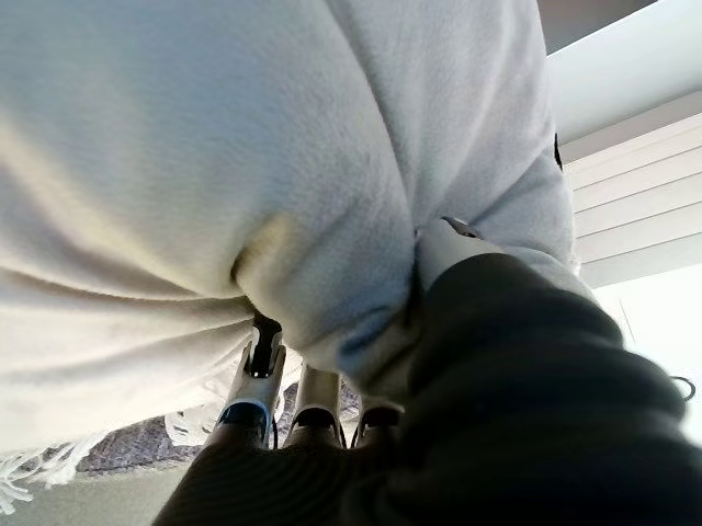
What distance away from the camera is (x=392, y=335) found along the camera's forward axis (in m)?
0.08

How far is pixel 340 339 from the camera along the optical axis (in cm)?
7.8

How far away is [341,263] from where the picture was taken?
0.236 feet

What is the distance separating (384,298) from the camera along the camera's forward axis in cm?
7.5

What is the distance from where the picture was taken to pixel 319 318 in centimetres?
7.7

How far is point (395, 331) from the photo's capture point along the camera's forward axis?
7.7 cm

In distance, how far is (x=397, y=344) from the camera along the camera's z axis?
7.7 centimetres

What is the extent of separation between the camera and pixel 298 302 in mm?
75
